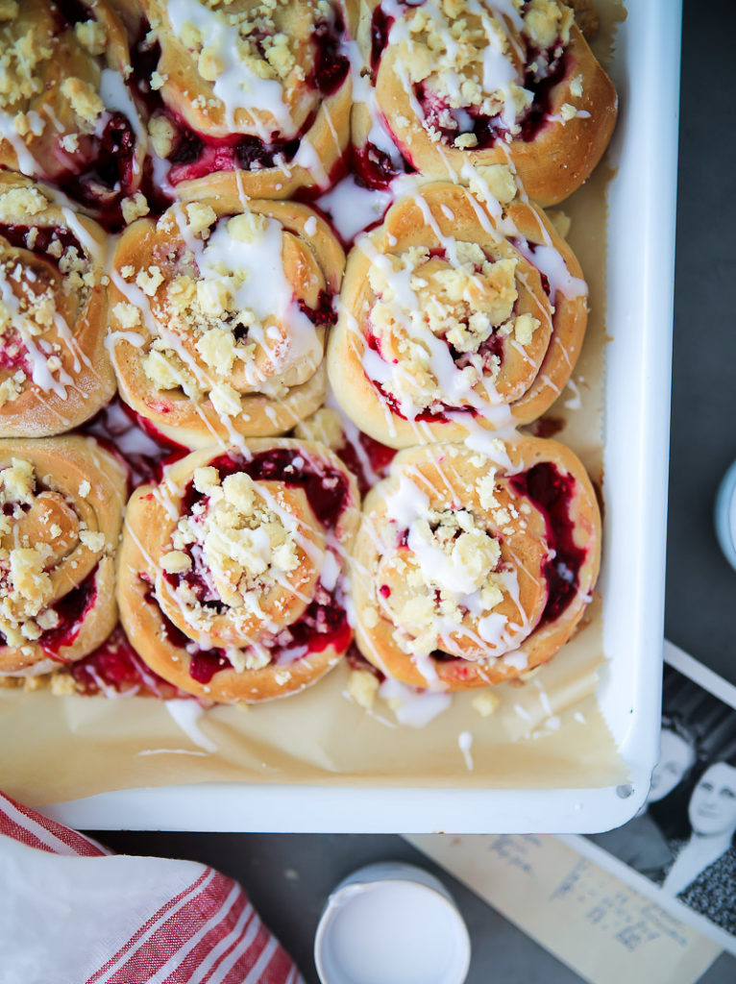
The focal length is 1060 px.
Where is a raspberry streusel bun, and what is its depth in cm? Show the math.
Pixel: (455, 315)
Endpoints: (369, 433), (536, 209)
Apparent size = sqrt((536 - 369)^2 + (433 - 209)^2) = 279 px
Real size: about 9.0 cm
Distance = focal length * real size / apparent size = 1060 * 9.0 / 279 = 34.2 cm
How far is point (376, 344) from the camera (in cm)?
34.1
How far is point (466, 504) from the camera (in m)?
0.346
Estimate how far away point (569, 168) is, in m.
0.348
